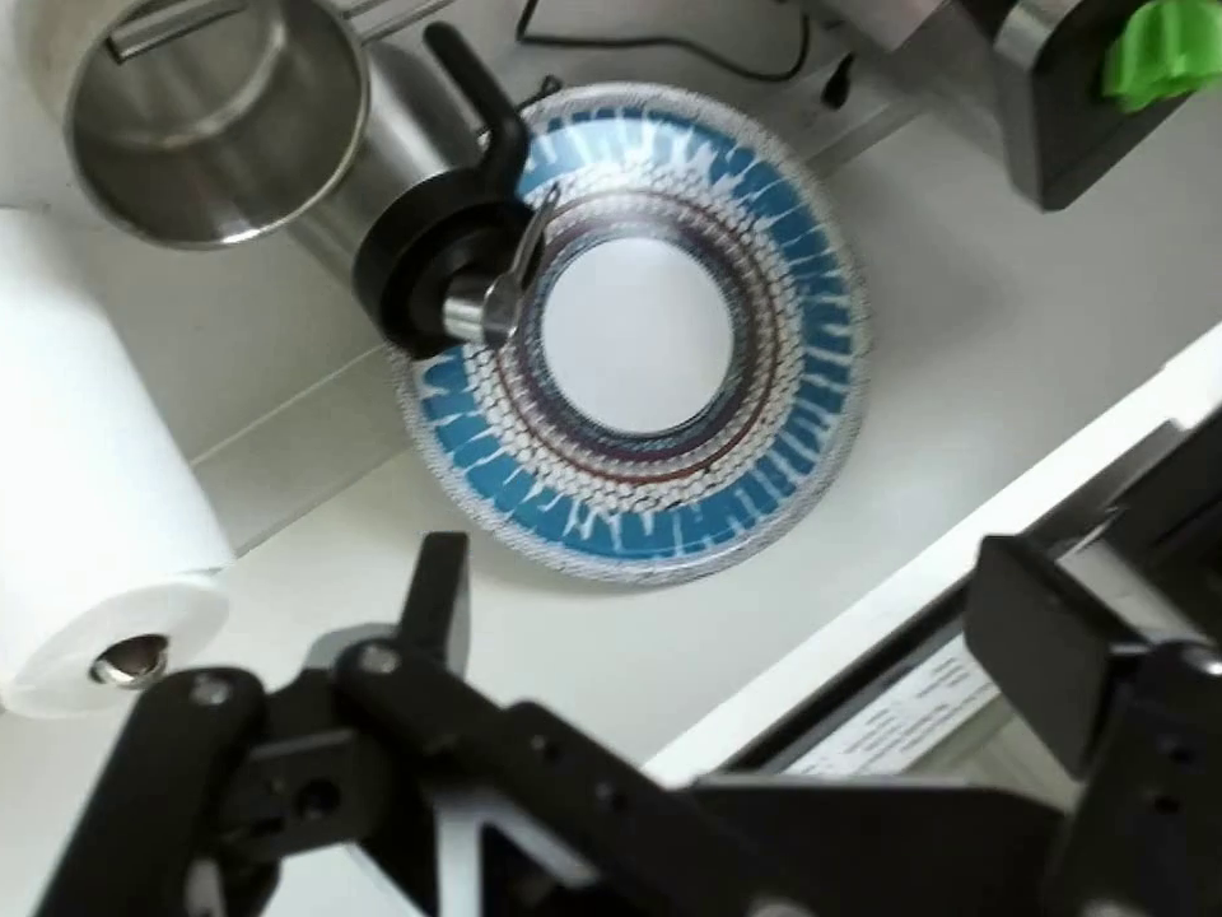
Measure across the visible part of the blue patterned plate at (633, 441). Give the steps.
Actual span ≈ 42.5 cm
Edge pixels: (537, 560), (768, 132)
Span in pixels = sqrt((768 - 537)^2 + (560 - 132)^2) = 486 px
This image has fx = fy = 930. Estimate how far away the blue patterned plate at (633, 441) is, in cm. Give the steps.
Depth = focal length * actual span / span in pixels = 930 * 42.5 / 486 = 81.3 cm
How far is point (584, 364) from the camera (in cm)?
79.0
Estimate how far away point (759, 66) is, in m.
0.923
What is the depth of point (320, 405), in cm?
89.0
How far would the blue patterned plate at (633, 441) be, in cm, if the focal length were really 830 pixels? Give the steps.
Depth = focal length * actual span / span in pixels = 830 * 42.5 / 486 = 72.6 cm
